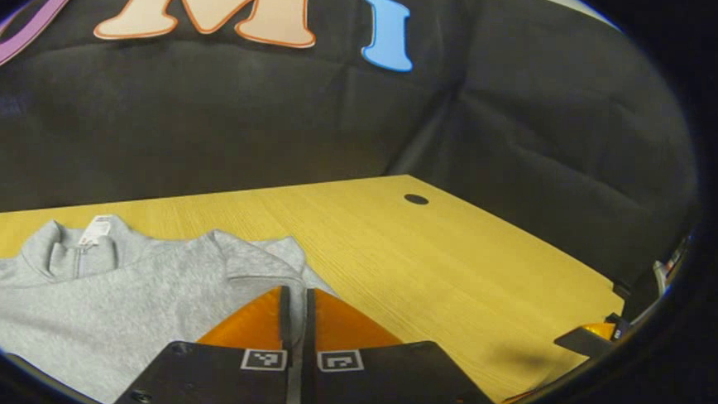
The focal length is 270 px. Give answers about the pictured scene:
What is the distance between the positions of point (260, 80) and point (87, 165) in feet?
1.196

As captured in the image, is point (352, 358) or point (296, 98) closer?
point (352, 358)

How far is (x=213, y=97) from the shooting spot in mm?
352

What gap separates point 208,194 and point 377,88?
44.5cm

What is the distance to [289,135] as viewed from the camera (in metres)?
0.472

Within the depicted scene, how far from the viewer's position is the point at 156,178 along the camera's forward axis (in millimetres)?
361

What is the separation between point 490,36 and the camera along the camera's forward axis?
617mm

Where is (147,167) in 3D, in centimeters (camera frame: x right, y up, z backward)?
(-35.7, 6.9, -34.3)

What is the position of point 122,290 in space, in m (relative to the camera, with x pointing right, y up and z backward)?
(-0.231, -0.106, -0.171)

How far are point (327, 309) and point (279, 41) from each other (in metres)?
0.464

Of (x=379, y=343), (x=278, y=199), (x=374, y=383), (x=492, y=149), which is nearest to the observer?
(x=374, y=383)

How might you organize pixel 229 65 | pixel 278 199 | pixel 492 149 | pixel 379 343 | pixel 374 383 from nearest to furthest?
pixel 374 383
pixel 379 343
pixel 229 65
pixel 278 199
pixel 492 149

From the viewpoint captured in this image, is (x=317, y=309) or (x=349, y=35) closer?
(x=317, y=309)

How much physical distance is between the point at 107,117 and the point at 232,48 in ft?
0.828

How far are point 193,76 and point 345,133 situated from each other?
0.332 meters

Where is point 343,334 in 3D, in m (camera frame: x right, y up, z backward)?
(-0.004, -0.060, -0.094)

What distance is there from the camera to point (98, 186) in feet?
0.984

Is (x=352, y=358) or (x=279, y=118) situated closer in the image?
(x=352, y=358)

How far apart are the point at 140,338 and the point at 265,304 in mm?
160

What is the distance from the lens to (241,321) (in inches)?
3.67

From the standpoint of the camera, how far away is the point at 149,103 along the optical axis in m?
0.297

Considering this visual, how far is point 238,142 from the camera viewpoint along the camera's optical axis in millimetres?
419

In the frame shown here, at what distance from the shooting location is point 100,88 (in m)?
0.229
